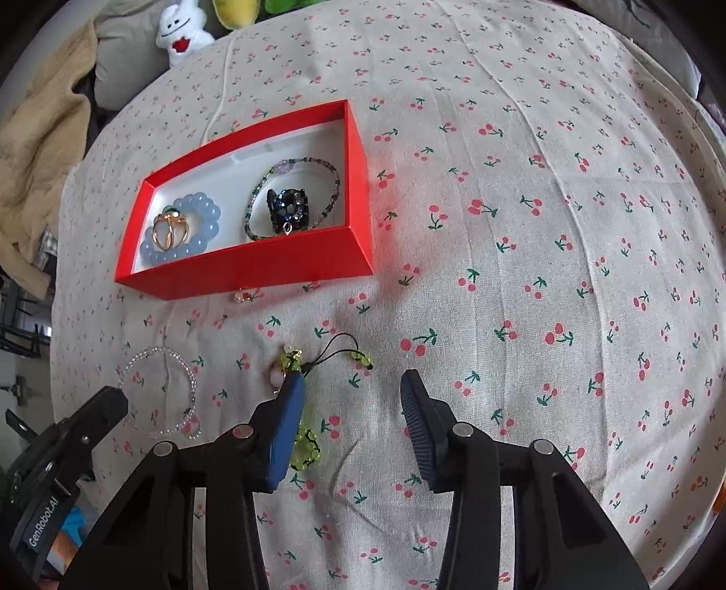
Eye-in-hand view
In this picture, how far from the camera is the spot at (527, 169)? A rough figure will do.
Looks like 15 cm.

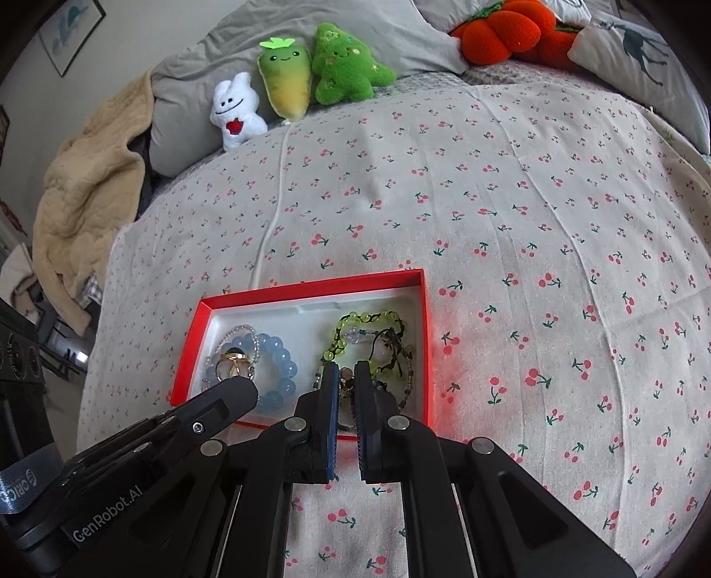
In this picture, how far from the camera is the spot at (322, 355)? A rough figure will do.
Looks like 17 cm.

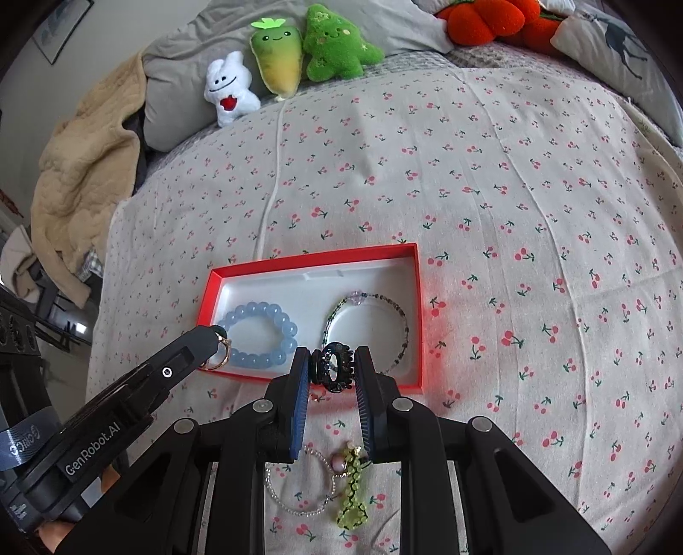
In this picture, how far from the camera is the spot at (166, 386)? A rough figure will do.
Looks like 10 cm.

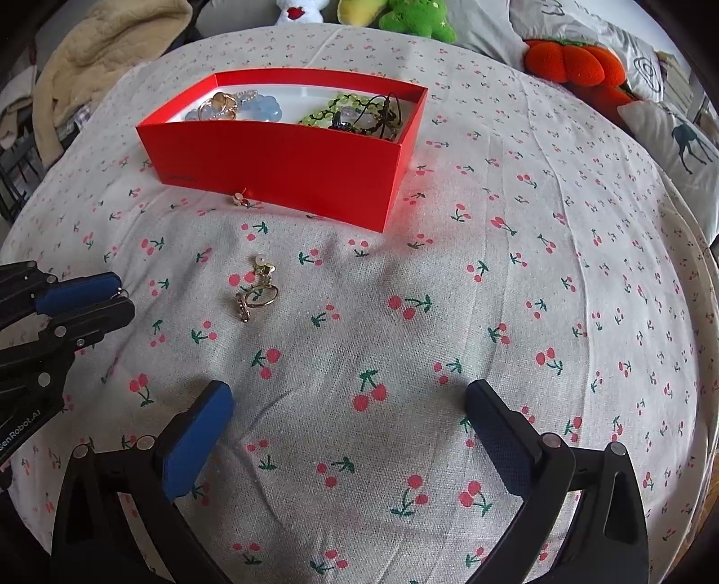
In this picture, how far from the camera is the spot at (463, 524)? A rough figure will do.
Looks like 8 cm.

